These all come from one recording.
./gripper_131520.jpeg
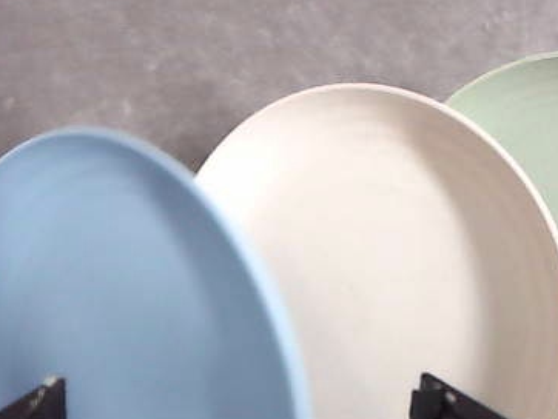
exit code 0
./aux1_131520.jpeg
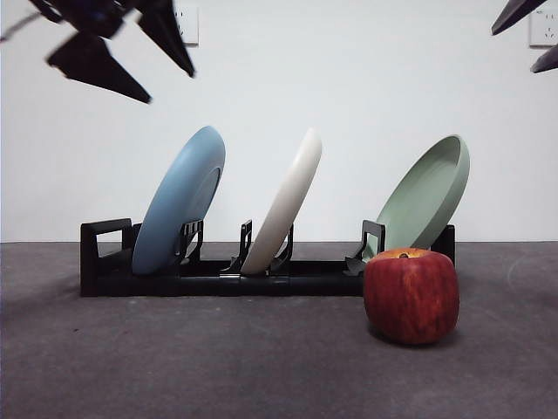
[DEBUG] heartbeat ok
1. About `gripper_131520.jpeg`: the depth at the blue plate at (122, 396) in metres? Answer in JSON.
{"estimate_m": 0.232}
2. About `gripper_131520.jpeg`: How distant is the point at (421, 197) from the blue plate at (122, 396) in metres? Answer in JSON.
{"estimate_m": 0.151}
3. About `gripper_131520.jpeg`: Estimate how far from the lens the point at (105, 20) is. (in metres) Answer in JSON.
{"estimate_m": 0.506}
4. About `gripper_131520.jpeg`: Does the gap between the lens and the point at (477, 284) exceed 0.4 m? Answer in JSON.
{"estimate": false}
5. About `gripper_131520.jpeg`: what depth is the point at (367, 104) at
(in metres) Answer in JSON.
{"estimate_m": 0.302}
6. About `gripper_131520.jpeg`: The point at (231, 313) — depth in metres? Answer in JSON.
{"estimate_m": 0.204}
